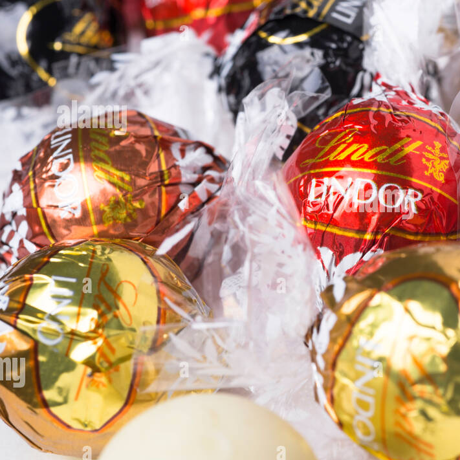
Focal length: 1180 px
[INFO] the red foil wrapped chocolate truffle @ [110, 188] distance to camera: 14.8 cm.
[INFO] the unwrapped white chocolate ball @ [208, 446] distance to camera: 11.8 cm.
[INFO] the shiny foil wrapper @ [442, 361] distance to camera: 11.9 cm.
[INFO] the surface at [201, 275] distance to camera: 15.8 cm.
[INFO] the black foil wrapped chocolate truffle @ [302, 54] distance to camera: 16.3 cm.
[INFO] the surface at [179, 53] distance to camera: 18.2 cm.
